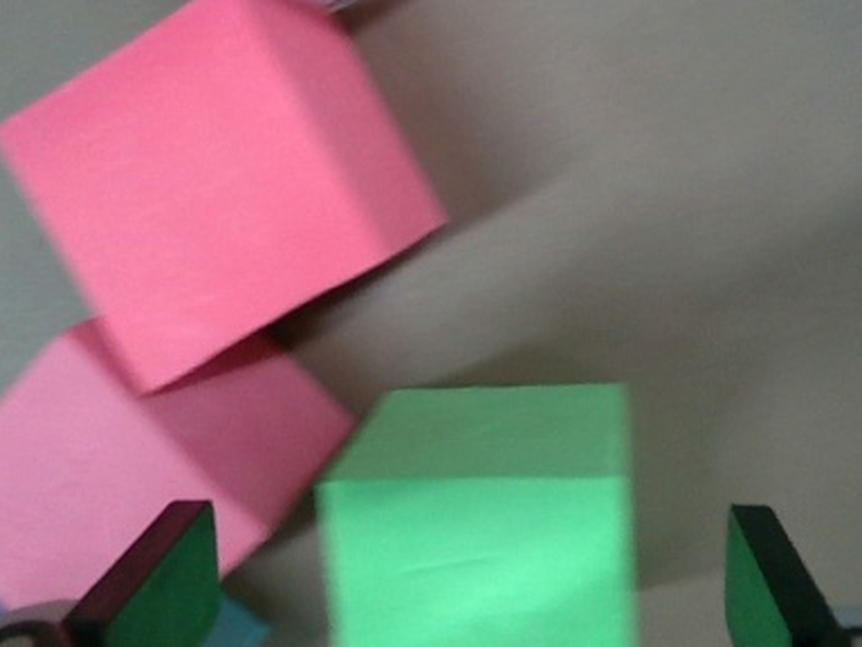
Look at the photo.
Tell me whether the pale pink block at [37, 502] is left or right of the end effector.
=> Left!
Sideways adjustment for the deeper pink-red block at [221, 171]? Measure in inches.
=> For the deeper pink-red block at [221, 171]: 1.9 in left.
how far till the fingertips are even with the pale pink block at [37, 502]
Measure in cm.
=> 1.9 cm.
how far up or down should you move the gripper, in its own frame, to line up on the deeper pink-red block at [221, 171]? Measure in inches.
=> The up/down move of the end effector in its own frame that lines it up with the deeper pink-red block at [221, 171] is 2.8 in up.
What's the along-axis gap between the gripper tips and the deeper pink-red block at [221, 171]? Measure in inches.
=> Approximately 0.4 in.
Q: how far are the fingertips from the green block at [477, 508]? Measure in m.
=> approx 0.010 m
